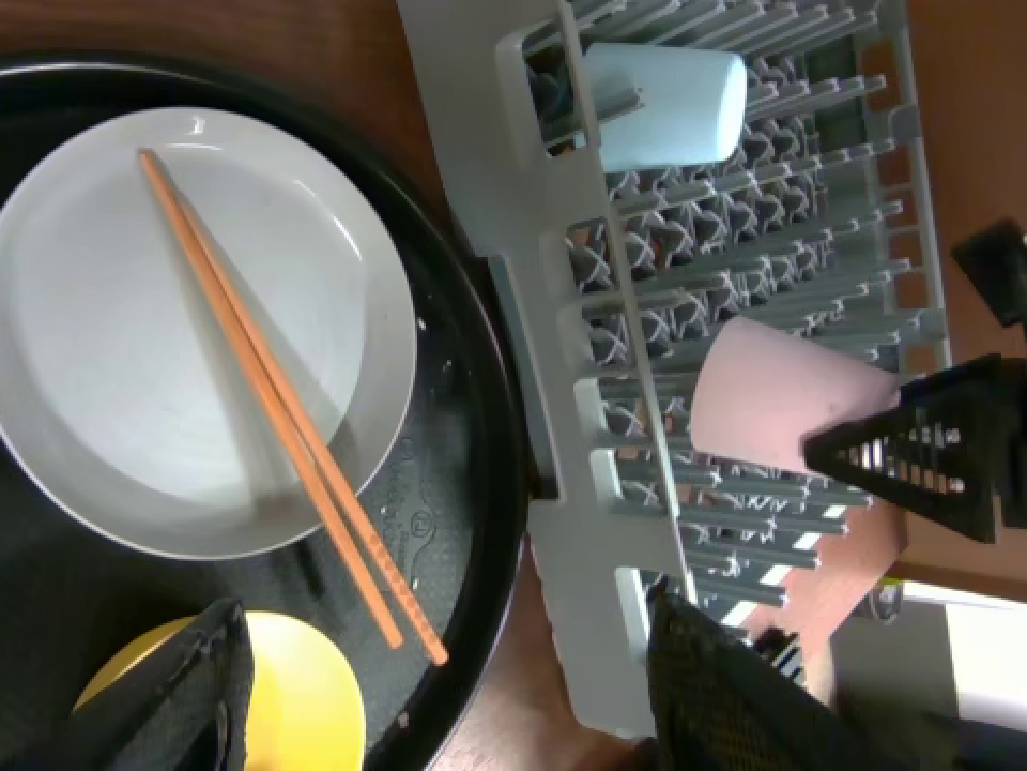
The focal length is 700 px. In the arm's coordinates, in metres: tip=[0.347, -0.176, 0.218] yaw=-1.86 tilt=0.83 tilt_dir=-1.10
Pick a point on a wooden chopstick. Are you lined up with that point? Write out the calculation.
Wooden chopstick: at (274, 375)
Going straight down, the gripper lands at: (98, 507)
Offset right in the picture: about 0.068 m
Offset up in the picture: about 0.055 m
Picture right, in the arm's axes = (cos(yaw), sin(yaw)) = (cos(-1.86), sin(-1.86)) = (-0.285, -0.958)
Picture up, in the arm's axes = (-sin(yaw), cos(yaw)) = (0.958, -0.285)
Move = offset right * picture right + offset up * picture up = 0.068 * (-0.285, -0.958) + 0.055 * (0.958, -0.285) = (0.033, -0.081) m
Target = tip + move = (0.347, -0.176) + (0.033, -0.081) = (0.380, -0.257) m
Distance to move = sqrt(0.033^2 + (-0.081)^2) = 0.087 m
Lined up (within 0.02 m)? 0.087 >= 0.02, so no
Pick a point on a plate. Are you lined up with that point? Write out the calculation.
Plate: at (123, 407)
Going straight down, the gripper lands at: (98, 507)
Offset right in the picture: about 0.009 m
Offset up in the picture: about 0.039 m
Picture right, in the arm's axes = (cos(yaw), sin(yaw)) = (cos(-1.86), sin(-1.86)) = (-0.285, -0.958)
Picture up, in the arm's axes = (-sin(yaw), cos(yaw)) = (0.958, -0.285)
Move = offset right * picture right + offset up * picture up = 0.009 * (-0.285, -0.958) + 0.039 * (0.958, -0.285) = (0.035, -0.020) m
Target = tip + move = (0.347, -0.176) + (0.035, -0.020) = (0.382, -0.196) m
Distance to move = sqrt(0.035^2 + (-0.020)^2) = 0.040 m
Lined up (within 0.02 m)? 0.040 >= 0.02, so no
